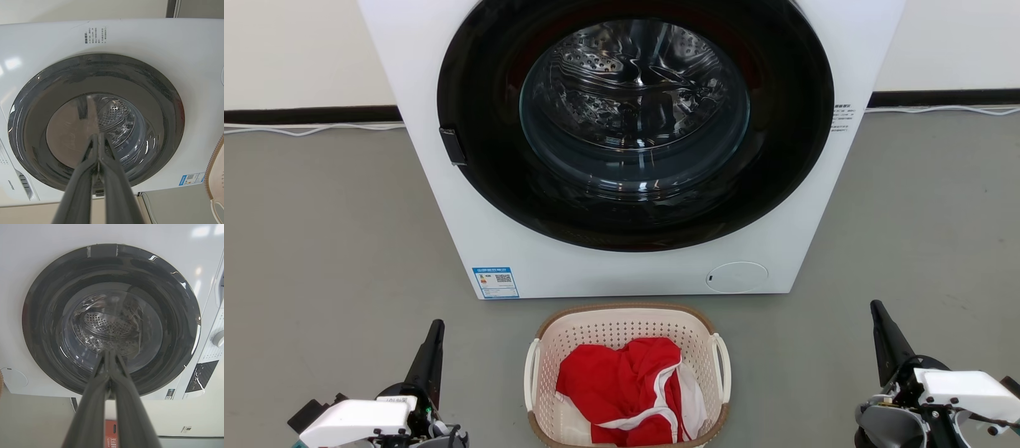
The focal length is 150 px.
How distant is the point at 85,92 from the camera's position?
390 mm

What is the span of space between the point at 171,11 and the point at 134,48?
731mm

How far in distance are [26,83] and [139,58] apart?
0.29m

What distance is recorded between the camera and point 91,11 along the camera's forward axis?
33.32 inches

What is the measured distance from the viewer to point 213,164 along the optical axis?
486mm

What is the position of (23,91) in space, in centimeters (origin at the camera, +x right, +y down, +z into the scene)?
(-21.8, -5.1, 36.2)

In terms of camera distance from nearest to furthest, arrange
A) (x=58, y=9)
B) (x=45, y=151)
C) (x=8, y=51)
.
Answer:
(x=8, y=51), (x=45, y=151), (x=58, y=9)

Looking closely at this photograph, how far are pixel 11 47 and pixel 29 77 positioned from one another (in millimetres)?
73

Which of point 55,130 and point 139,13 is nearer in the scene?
point 55,130

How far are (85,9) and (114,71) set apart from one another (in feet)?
2.18

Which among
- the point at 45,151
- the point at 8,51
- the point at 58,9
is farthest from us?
the point at 58,9

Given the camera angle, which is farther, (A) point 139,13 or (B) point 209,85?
(A) point 139,13

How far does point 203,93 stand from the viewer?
48.2cm

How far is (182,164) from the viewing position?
618mm

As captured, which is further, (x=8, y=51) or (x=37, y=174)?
(x=37, y=174)

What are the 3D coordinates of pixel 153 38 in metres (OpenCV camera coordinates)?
(0.096, -0.172, 0.384)

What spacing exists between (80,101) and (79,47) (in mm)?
155

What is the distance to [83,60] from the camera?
1.118 feet

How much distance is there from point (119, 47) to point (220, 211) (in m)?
0.54

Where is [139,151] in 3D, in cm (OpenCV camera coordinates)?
(9.5, 13.9, 54.5)

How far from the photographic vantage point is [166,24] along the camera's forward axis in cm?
37.7

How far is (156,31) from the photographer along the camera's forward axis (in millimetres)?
379

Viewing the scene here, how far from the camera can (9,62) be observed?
0.35 metres
